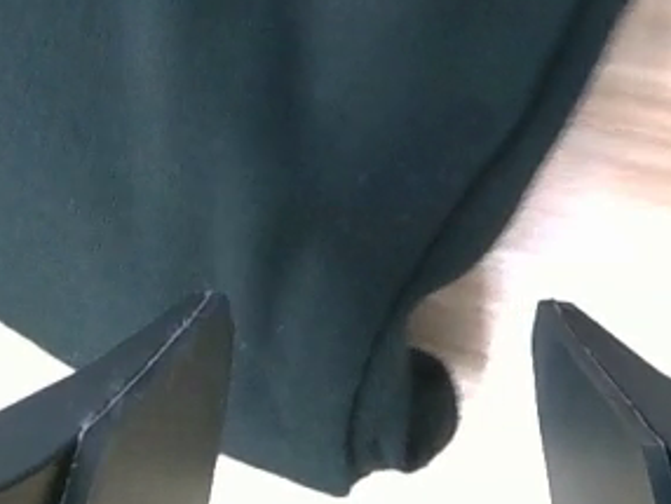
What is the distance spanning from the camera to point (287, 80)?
0.574 ft

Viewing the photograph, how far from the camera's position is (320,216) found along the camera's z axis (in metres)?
0.180

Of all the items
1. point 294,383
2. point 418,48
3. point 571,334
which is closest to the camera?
point 571,334

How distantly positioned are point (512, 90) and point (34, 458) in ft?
0.359

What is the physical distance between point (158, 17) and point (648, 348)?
4.62 inches

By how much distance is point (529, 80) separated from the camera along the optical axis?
160 mm

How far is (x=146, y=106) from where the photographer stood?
7.16 inches

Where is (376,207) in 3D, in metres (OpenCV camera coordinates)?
(0.008, -0.009, 0.177)

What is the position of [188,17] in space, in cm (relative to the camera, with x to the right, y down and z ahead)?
(-2.8, -4.5, 17.4)

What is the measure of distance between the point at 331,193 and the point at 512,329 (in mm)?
52

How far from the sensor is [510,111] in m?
0.163

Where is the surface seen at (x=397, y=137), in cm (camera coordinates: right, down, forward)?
(1.2, -2.2, 17.1)

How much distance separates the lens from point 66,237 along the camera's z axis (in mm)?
198

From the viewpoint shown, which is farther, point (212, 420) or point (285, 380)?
point (285, 380)

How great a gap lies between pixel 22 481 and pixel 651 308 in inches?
5.53

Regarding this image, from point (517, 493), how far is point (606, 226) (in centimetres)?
7.1

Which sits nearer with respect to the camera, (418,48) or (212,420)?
(212,420)

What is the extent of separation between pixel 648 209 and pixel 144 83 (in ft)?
0.332

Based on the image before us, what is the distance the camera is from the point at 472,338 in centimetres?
20.4

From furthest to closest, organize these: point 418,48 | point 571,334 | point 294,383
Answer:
point 294,383 → point 418,48 → point 571,334

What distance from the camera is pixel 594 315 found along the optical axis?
0.188 m

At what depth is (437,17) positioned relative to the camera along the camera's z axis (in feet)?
0.529

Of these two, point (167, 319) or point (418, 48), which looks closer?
point (167, 319)
